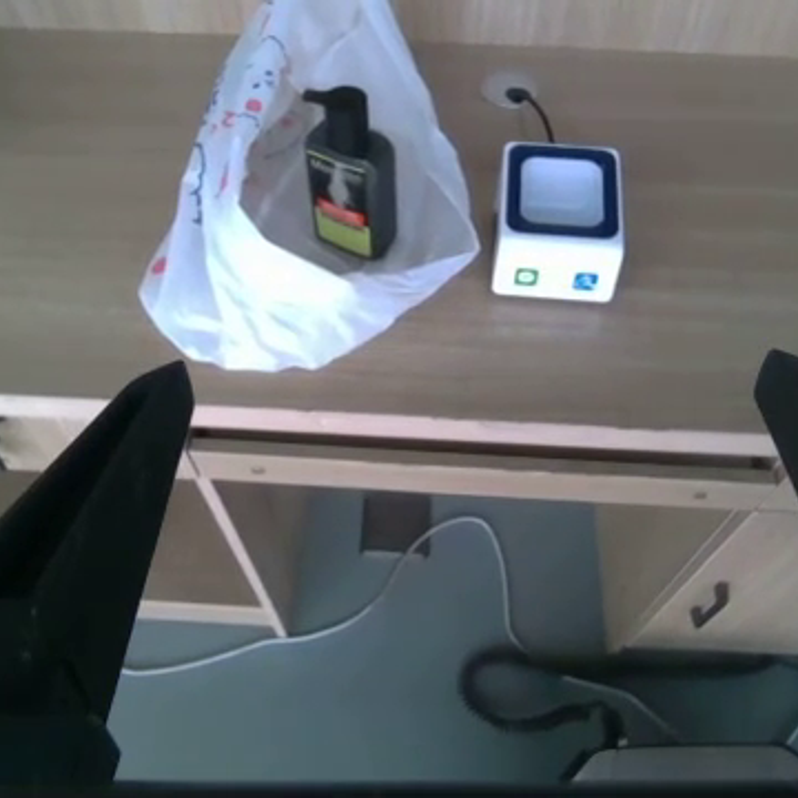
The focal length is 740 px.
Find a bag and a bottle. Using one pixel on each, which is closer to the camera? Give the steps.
Bag: pixel (262, 300), depth: about 47.1 cm
Bottle: pixel (346, 147), depth: about 52.1 cm
Compare the depths: 47.1 < 52.1
Closer to the camera: bag
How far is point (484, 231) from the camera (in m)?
0.627
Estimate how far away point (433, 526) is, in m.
1.239
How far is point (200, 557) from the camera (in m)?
1.101
